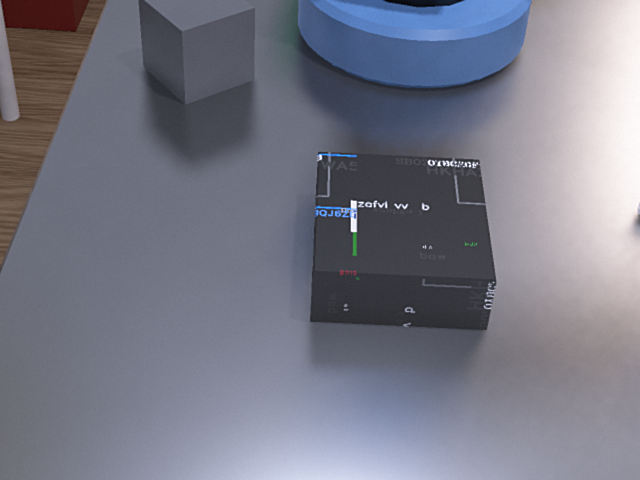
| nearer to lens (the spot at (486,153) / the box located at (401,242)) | the box located at (401,242) |
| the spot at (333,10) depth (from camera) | 0.57 m |
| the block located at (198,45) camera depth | 0.54 m |
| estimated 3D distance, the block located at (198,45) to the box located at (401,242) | 0.17 m |
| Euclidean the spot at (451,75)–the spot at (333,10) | 0.07 m |
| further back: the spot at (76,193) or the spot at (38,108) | the spot at (38,108) |
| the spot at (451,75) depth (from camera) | 0.57 m |
